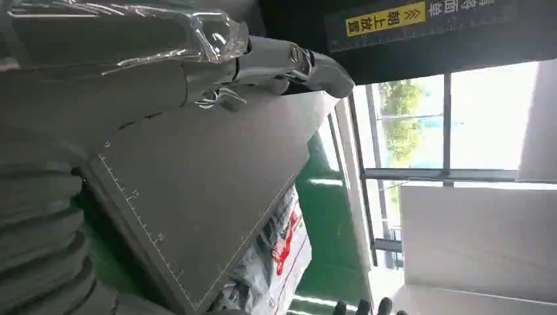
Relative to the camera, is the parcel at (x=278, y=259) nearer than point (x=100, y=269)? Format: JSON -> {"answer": false}
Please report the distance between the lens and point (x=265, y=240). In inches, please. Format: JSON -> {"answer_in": 17.0}
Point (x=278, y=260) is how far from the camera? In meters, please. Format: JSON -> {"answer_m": 0.464}
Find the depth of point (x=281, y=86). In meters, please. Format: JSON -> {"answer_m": 0.453}
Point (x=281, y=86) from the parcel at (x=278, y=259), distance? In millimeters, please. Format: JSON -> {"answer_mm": 284}
